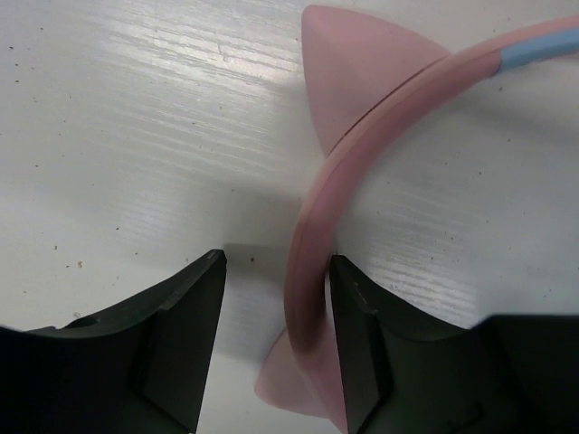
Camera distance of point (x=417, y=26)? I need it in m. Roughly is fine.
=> 0.12 meters.
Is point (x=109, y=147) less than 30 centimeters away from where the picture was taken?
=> Yes.
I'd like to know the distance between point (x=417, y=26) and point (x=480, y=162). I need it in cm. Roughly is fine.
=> 6 centimeters.
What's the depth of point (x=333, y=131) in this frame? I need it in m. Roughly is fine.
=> 0.13 meters.
